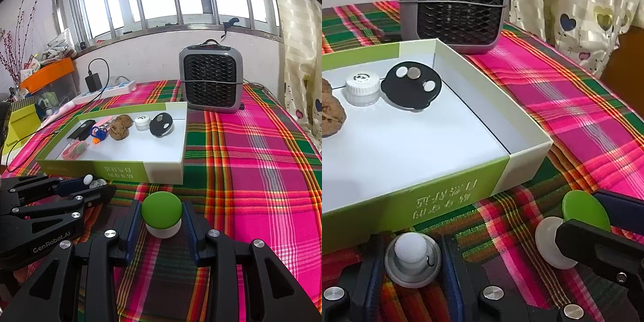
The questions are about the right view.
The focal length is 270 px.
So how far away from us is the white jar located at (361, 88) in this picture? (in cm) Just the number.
17.2

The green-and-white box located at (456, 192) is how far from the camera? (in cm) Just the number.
12.5

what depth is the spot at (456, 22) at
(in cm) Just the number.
24.8

